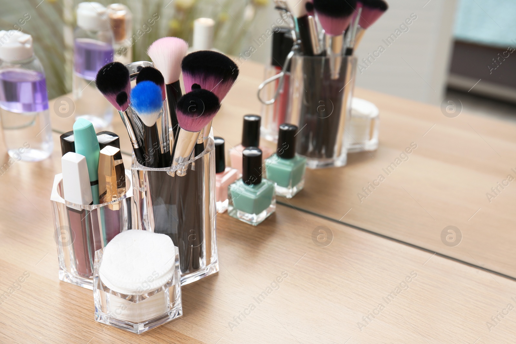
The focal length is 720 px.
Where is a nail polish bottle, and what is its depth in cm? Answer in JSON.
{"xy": [251, 191], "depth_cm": 74.6}
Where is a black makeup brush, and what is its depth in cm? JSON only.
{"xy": [209, 77], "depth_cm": 59.1}
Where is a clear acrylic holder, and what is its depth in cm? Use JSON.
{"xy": [182, 209], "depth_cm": 62.7}
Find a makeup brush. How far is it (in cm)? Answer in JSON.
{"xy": [120, 98], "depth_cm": 58.0}
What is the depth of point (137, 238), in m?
0.62
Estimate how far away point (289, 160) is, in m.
0.80
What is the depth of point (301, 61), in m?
0.83
